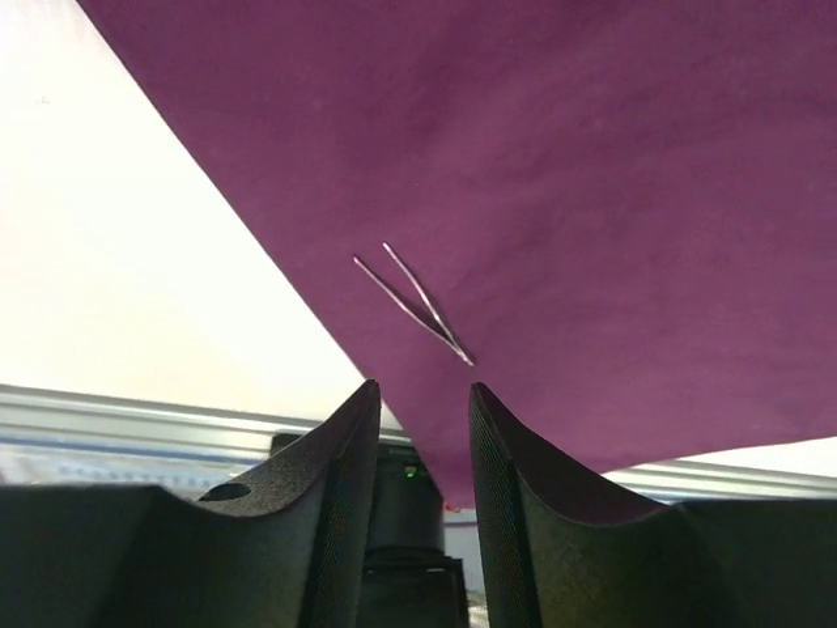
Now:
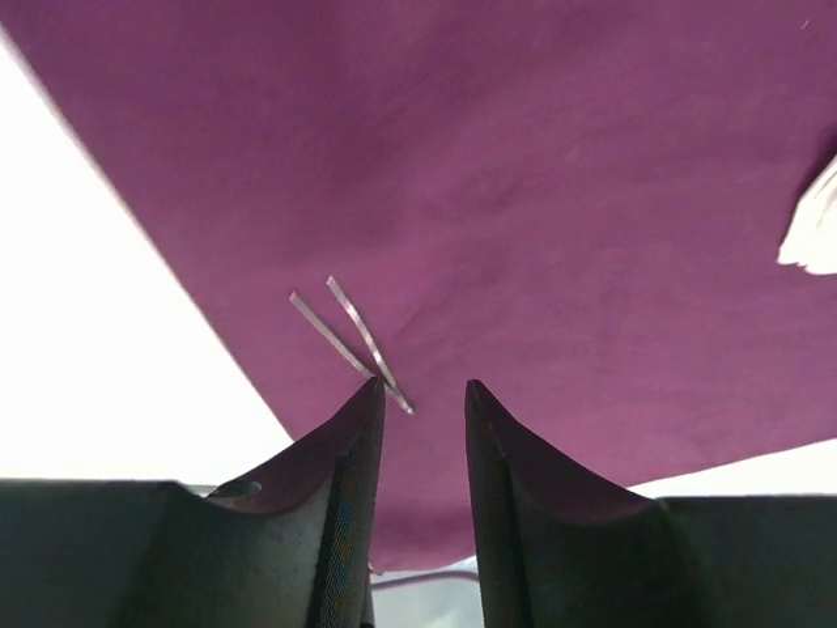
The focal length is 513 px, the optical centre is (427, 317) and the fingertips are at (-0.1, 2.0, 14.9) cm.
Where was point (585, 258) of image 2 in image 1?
[626, 221]
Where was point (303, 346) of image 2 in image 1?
[369, 302]
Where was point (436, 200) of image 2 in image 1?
[471, 173]
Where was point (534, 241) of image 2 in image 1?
[571, 206]
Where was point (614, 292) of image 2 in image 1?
[662, 254]
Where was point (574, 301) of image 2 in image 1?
[621, 263]
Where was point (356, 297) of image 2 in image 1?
[409, 261]
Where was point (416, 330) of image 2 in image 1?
[468, 289]
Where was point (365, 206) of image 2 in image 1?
[408, 180]
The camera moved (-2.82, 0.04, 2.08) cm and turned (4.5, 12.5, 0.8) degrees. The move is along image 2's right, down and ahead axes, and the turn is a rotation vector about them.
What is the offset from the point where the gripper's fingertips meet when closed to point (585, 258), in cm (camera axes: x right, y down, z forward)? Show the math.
Match in image 1: (626, 221)
Lens distortion: small
With the camera's turn undone = (626, 221) rotated by (-4.5, -12.5, -0.8) degrees = (503, 265)
Shift in x = 503 - 585 = -82 px
Pixels from centre = 503 - 427 = 76 px
Depth = (focal length * move right - pixels from centre * move ahead) / shift = (513 * (-2.82) - 76 * 2.08) / (-82) = (-1446.66 - 158.08) / (-82) = -1604.74 / (-82) = 19.6 cm
Right of the camera = (x - centre x) * depth / focal length = (585 - 427) * 19.6 / 513 = 6.0 cm
Down from the camera = (y - centre y) * depth / focal length = (258 - 317) * 19.6 / 513 = -2.3 cm
From the fingertips = (right, down, depth) - fingertips = (6.0, -2.3, 19.6) - (-0.1, 2.0, 14.9) = (6.1, -4.3, 4.7) cm
Between the fingers? no
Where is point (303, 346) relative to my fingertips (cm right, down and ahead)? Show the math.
Match in image 1: (369, 302)
Lens distortion: small
With the camera's turn undone = (369, 302) rotated by (-4.5, -12.5, -0.8) degrees = (251, 344)
Shift in x = 251 - 303 = -52 px
Pixels from centre = 251 - 427 = -176 px
Depth = (focal length * move right - pixels from centre * move ahead) / shift = (513 * (-2.82) - (-176) * 2.08) / (-52) = (-1446.66 - (-366.08)) / (-52) = -1080.58 / (-52) = 20.8 cm
Right of the camera = (x - centre x) * depth / focal length = (303 - 427) * 20.8 / 513 = -5.0 cm
Down from the camera = (y - centre y) * depth / focal length = (346 - 317) * 20.8 / 513 = 1.2 cm
From the fingertips = (right, down, depth) - fingertips = (-5.0, 1.2, 20.8) - (-0.1, 2.0, 14.9) = (-4.9, -0.8, 5.9) cm
Between the fingers? no
